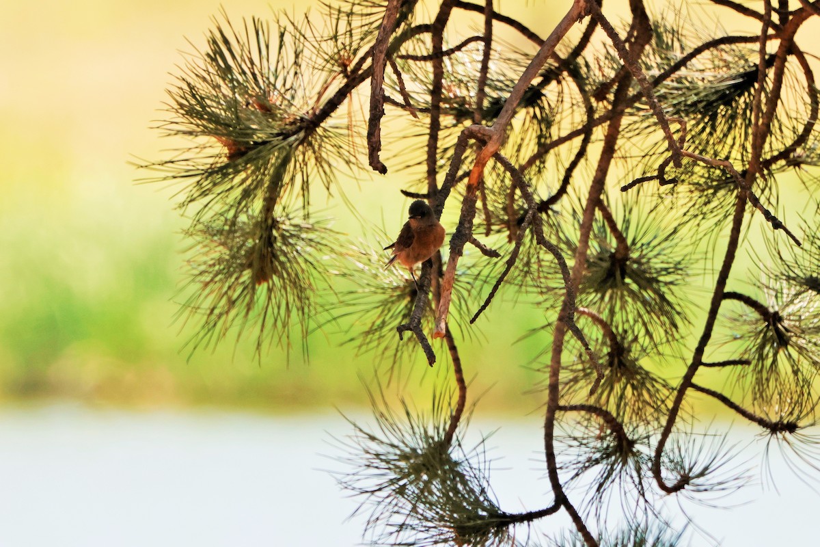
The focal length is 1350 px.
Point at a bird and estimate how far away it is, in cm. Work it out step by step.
Pixel: (417, 238)
Edge pixels: (404, 267), (430, 206)
Size in the image = sqrt((430 - 404)^2 + (267 - 206)^2) = 66 px
Real size ≈ 6.5 cm
Depth = focal length * real size / size in the image = 1350 * 6.5 / 66 = 133.0 cm
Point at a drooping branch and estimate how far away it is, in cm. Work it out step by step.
Pixel: (701, 344)
Edge pixels: (657, 482), (745, 194)
Size in the image = sqrt((745 - 657)^2 + (482 - 194)^2) = 301 px
Real size ≈ 37.3 cm
Depth = focal length * real size / size in the image = 1350 * 37.3 / 301 = 167.3 cm
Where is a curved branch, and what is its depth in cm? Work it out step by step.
Pixel: (460, 386)
Edge pixels: (448, 329), (452, 442)
Size in the image = sqrt((452 - 448)^2 + (442 - 329)^2) = 113 px
Real size ≈ 14.3 cm
Depth = focal length * real size / size in the image = 1350 * 14.3 / 113 = 170.8 cm
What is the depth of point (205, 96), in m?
1.624
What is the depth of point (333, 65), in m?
1.729
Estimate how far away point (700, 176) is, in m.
1.965
